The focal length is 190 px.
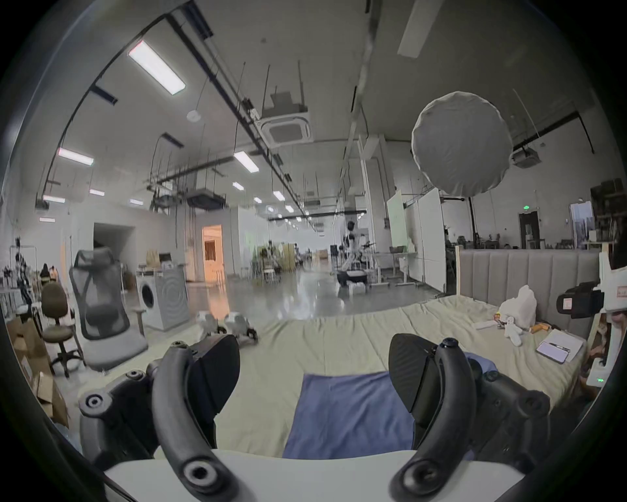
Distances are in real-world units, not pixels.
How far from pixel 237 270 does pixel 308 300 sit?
4.388 m

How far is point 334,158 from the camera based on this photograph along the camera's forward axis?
727.1cm

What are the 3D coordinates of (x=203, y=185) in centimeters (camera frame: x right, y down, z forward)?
(-452.2, -270.9, 640.8)

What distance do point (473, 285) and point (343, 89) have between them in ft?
17.522

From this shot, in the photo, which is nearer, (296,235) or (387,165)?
(387,165)

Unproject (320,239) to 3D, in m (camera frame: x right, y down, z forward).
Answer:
(0.289, -0.501, 7.961)

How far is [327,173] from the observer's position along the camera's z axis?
27.324ft

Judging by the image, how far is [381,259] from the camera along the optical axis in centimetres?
558.0

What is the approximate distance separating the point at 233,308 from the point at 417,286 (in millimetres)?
3805

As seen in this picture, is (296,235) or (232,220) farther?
(296,235)

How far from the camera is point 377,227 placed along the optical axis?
19.637 ft

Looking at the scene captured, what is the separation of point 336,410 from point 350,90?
591.5 centimetres

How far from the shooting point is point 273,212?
8187mm

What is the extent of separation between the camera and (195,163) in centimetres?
621.6

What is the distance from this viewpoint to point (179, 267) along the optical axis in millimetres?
2258

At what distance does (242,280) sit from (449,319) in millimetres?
6760

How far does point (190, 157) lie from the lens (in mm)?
5751

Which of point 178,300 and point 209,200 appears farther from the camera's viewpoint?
point 209,200

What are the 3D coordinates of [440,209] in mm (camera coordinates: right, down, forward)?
(2016, -677, 2470)

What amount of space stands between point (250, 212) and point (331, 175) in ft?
13.632

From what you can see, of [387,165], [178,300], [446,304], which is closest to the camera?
[446,304]

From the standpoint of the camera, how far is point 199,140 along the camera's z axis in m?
4.955

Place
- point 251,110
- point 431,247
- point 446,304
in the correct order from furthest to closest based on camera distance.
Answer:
point 251,110
point 431,247
point 446,304
